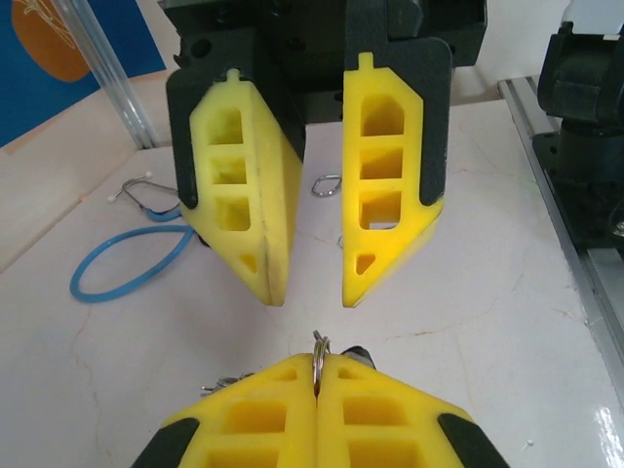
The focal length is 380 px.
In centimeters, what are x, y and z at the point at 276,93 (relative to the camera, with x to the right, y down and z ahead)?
(-1.2, -4.5, 12.2)

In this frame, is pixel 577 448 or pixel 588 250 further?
pixel 588 250

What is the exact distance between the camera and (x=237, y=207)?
0.361 ft

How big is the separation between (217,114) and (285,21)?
0.032 metres

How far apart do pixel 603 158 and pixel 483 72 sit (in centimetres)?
34.9

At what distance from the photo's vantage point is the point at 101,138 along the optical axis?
764 millimetres

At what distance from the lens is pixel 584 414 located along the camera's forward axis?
0.758 ft

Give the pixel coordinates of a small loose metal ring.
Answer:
[327,184]

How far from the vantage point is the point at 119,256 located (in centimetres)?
50.1

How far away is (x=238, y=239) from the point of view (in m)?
0.107

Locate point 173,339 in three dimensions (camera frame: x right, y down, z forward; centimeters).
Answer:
(-13.3, 10.1, 36.4)

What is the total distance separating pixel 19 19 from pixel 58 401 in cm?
63.3

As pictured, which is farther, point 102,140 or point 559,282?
point 102,140

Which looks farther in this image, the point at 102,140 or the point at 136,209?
the point at 102,140

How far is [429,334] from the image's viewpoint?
0.982ft

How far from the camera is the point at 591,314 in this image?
27.9cm

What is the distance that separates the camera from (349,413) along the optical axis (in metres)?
0.071

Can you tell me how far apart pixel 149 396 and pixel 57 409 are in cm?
9.0
